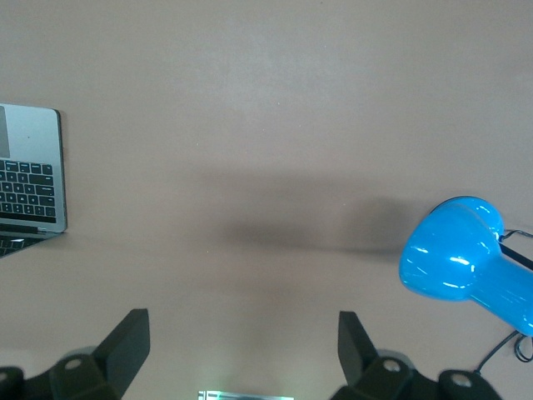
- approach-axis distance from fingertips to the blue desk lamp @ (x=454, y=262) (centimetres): 15.7
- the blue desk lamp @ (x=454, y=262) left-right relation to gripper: right
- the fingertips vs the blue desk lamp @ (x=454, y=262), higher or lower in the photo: lower
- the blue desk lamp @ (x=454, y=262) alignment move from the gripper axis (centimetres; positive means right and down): 20.0, 2.0
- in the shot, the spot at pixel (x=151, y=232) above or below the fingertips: above
